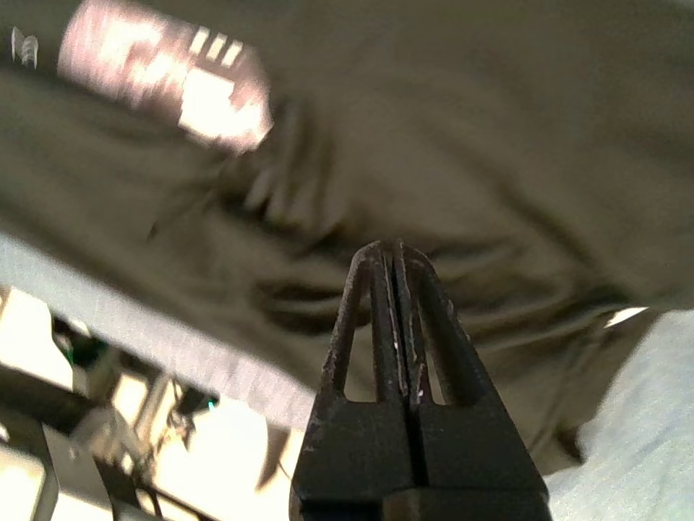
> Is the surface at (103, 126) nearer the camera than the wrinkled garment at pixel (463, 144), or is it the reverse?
The wrinkled garment at pixel (463, 144)
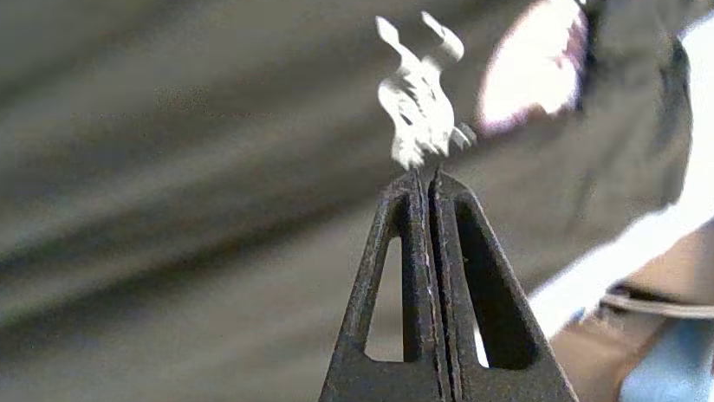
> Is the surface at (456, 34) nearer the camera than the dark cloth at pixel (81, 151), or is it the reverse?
The dark cloth at pixel (81, 151)
